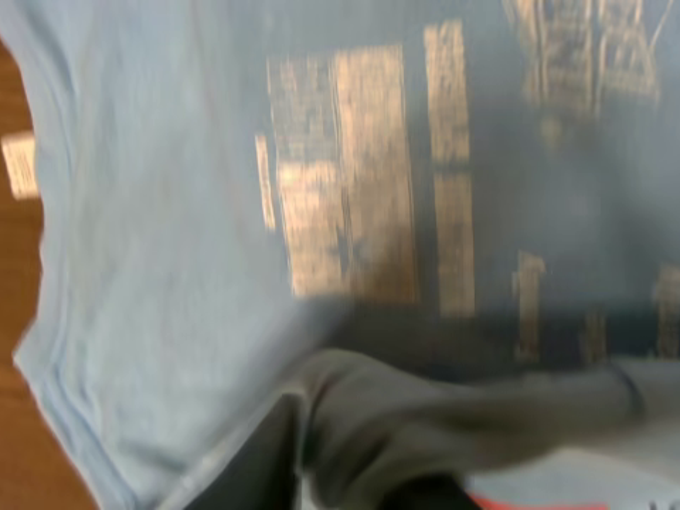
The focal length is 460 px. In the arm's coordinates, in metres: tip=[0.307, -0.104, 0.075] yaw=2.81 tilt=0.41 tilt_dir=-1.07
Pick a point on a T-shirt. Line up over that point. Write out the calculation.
T-shirt: at (456, 186)
Where the gripper would land: (404, 311)
Gap right in the picture ≈ 0.017 m
Gap up in the picture ≈ 0.047 m
Picture right, in the arm's axes = (cos(yaw), sin(yaw)) = (cos(2.81), sin(2.81)) = (-0.946, 0.326)
Picture up, in the arm's axes = (-sin(yaw), cos(yaw)) = (-0.326, -0.946)
Move = gap right · picture right + gap up · picture up = 0.017 · (-0.946, 0.326) + 0.047 · (-0.326, -0.946) = (-0.031, -0.039) m
Target = tip + move = (0.307, -0.104) + (-0.031, -0.039) = (0.276, -0.143) m
Distance to move = √((-0.031)² + (-0.039)²) = 0.050 m
Lined up to begin with (within 0.02 m)? 0.050 ≥ 0.02, so no
